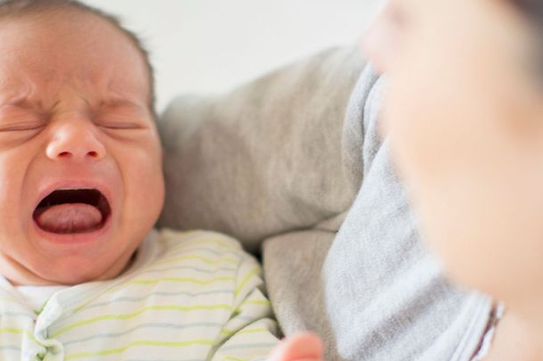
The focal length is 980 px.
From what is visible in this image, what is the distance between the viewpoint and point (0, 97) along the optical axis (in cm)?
55

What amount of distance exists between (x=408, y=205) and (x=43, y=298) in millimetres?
215

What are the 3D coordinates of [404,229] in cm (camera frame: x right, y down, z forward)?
(7, 3, 51)

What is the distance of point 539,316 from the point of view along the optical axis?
445 mm

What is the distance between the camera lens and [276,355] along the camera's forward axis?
0.49 meters

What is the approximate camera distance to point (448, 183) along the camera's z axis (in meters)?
0.44

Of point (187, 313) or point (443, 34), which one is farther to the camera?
point (187, 313)

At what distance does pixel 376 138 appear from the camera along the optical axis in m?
0.54

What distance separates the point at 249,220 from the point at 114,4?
0.19 meters

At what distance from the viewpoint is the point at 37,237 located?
0.55 metres

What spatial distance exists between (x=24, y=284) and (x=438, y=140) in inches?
10.5

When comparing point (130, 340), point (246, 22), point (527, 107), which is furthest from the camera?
point (246, 22)

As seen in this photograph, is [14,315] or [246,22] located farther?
[246,22]

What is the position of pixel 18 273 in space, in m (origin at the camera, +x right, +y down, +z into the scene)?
(-0.15, 0.05, 0.57)

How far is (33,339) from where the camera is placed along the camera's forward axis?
536mm

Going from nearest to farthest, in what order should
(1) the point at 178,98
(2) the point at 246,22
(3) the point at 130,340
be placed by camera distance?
(3) the point at 130,340
(1) the point at 178,98
(2) the point at 246,22

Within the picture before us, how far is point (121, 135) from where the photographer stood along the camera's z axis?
0.58 metres

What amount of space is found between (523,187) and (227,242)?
25 cm

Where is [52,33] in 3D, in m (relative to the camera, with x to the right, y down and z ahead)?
(-0.13, -0.08, 0.56)

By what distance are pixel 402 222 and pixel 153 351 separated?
15 centimetres

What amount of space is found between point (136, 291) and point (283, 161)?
13cm

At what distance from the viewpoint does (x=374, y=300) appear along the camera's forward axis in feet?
1.72
